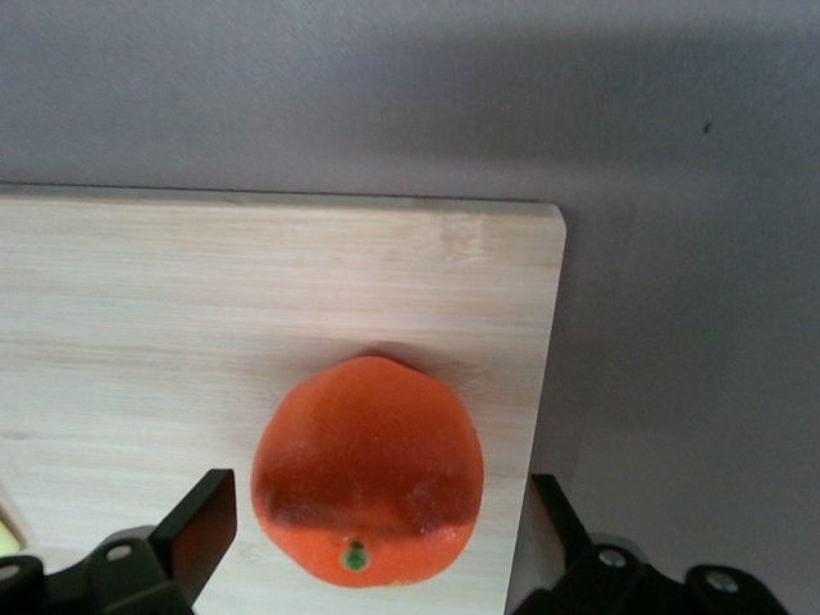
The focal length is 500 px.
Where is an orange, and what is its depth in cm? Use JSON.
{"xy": [367, 450], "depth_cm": 13.6}
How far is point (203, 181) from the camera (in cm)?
16.9
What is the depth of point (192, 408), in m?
0.20
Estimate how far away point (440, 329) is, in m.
0.17
